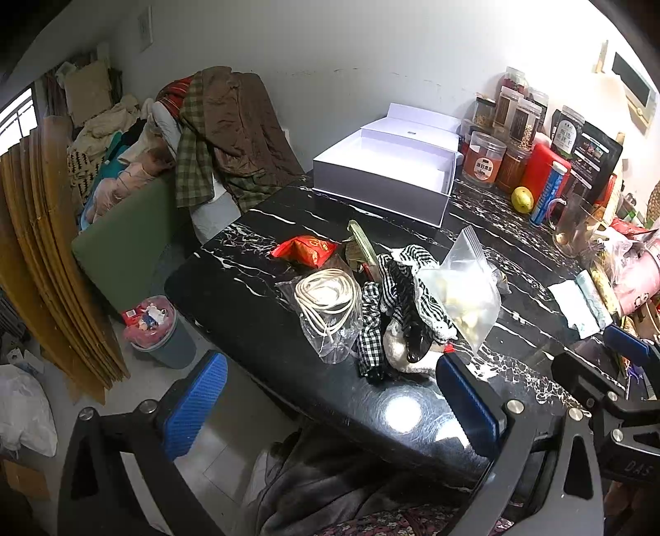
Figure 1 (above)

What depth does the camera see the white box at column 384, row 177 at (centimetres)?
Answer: 34.9 cm.
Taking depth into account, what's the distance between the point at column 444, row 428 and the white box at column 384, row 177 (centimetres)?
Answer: 33.1 cm.
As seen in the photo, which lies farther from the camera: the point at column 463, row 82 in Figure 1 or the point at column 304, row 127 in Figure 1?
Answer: The point at column 304, row 127 in Figure 1.
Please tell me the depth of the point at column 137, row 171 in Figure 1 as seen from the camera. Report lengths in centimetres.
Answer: 71.8 cm.
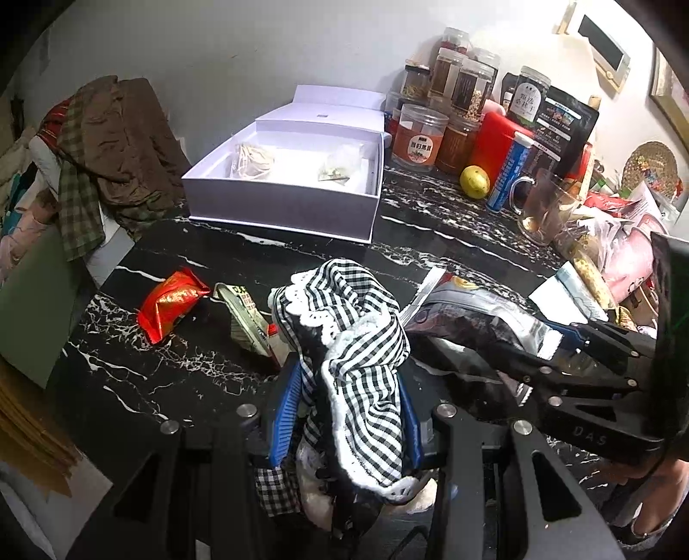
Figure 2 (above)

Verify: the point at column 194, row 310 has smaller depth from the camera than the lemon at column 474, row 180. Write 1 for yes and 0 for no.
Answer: 1
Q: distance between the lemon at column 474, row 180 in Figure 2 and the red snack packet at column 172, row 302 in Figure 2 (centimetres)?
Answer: 43.8 cm.
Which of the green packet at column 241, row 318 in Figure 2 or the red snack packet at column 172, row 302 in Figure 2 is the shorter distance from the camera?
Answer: The green packet.
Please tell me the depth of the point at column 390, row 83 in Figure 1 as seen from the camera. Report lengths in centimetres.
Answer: 59.8 cm.
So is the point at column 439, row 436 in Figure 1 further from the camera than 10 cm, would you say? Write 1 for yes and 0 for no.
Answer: 1
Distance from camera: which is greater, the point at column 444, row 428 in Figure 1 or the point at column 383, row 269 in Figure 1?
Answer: The point at column 383, row 269 in Figure 1.
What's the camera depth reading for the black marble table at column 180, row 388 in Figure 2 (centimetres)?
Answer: 16.3 cm.
